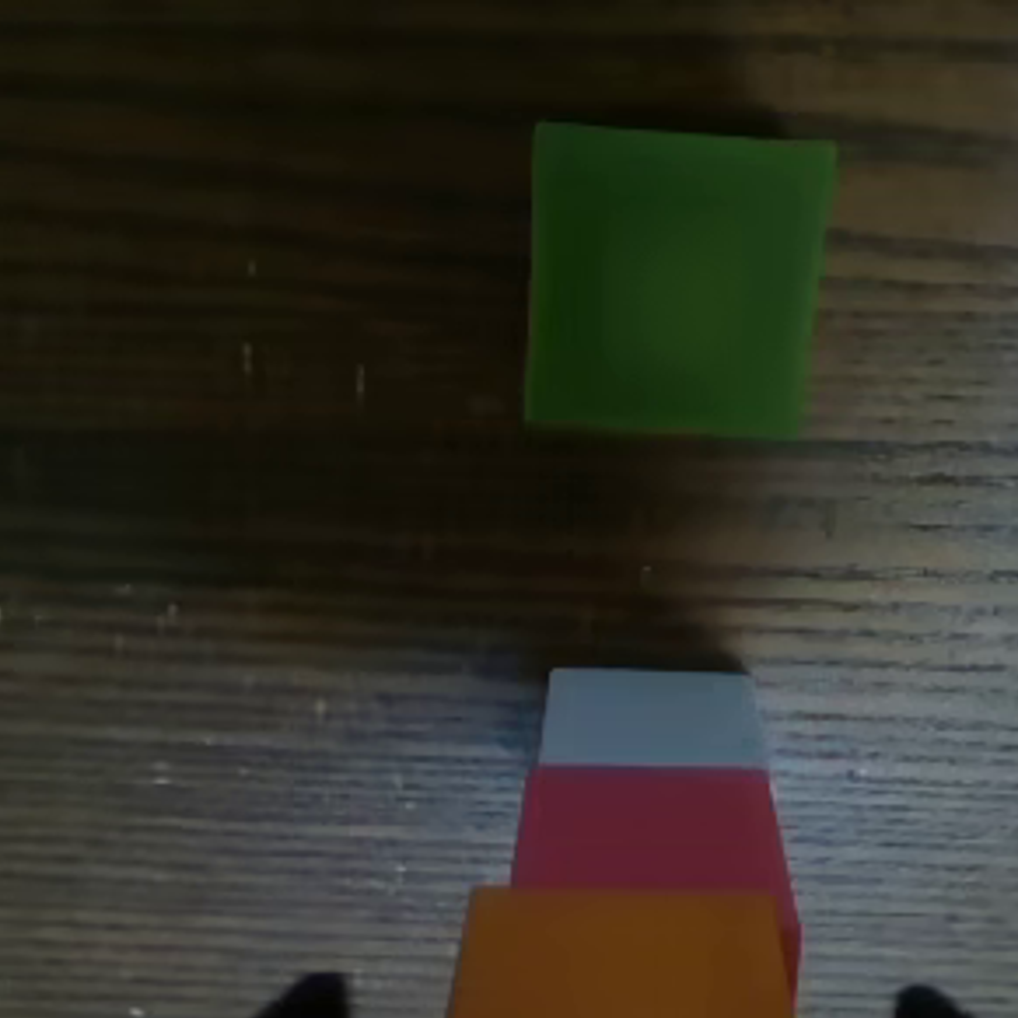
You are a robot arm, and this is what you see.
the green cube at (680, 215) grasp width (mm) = 25
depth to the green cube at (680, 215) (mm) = 99
